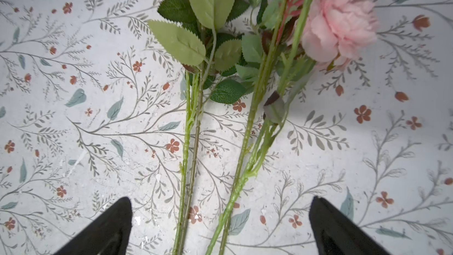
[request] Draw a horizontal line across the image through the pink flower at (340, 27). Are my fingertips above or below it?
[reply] below
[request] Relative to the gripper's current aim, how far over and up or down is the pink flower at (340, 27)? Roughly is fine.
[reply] 10 centimetres to the right, 7 centimetres up
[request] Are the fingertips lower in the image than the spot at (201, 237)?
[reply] no
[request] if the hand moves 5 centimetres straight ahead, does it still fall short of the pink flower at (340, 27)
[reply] yes
